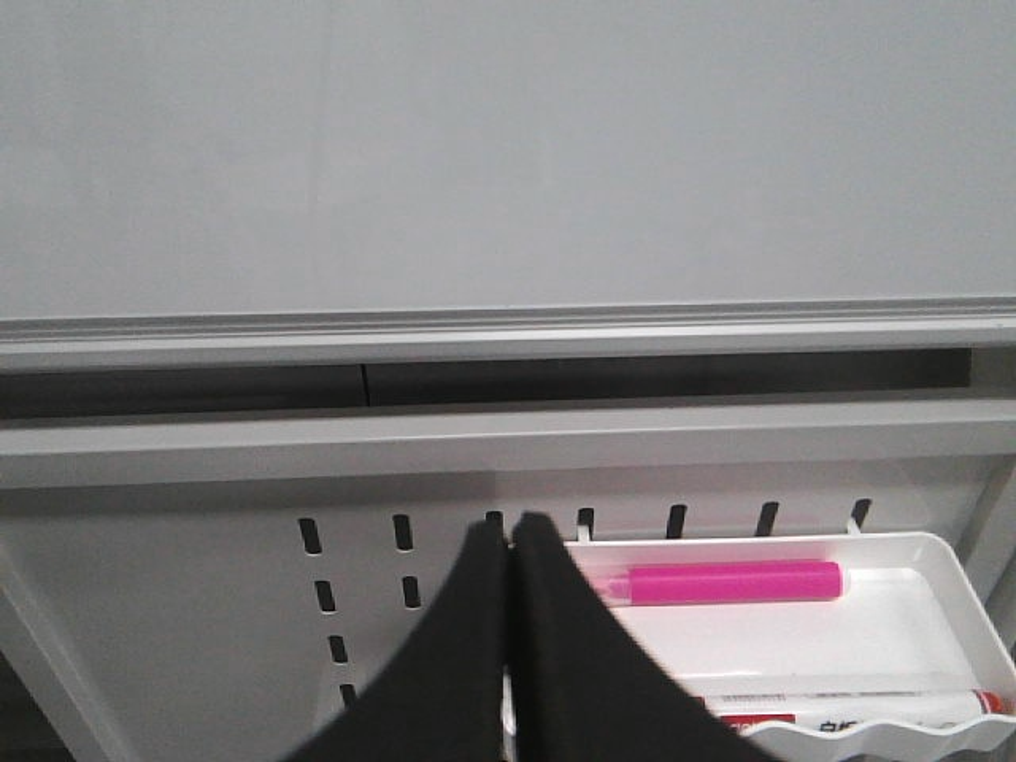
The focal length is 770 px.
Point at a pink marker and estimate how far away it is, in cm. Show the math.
Pixel: (753, 580)
Endpoints: (717, 564), (718, 602)
Apparent size = sqrt((718 - 717)^2 + (602 - 564)^2) = 38 px
True size ≈ 1.6 cm
Distance = focal length * true size / apparent size = 770 * 1.6 / 38 = 32.4 cm
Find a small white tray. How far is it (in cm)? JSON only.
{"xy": [908, 627], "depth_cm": 33.2}
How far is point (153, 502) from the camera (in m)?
0.326
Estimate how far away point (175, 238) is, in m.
0.248
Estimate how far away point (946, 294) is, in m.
0.278
